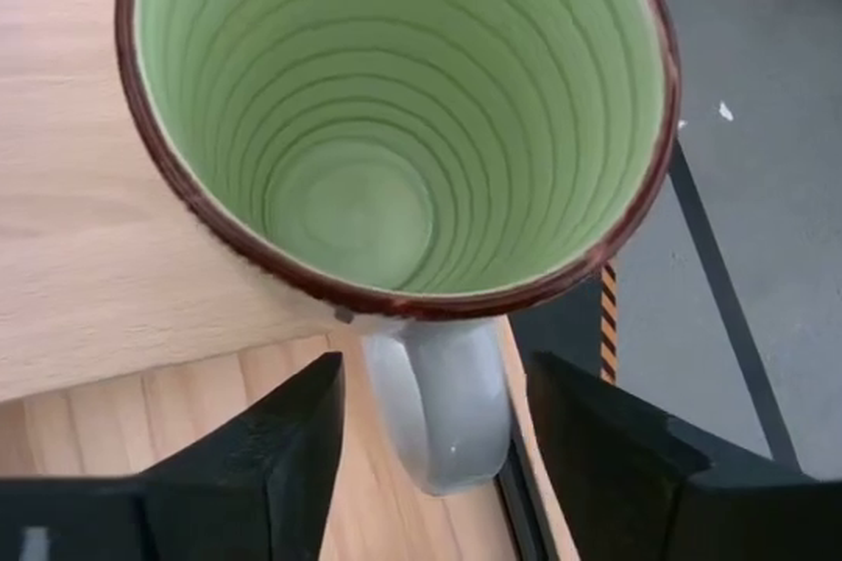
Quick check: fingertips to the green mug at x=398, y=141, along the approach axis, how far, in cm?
4.3 centimeters
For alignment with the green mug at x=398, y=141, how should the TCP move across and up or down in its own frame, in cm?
left by 0.9 centimeters, then up by 4.4 centimeters
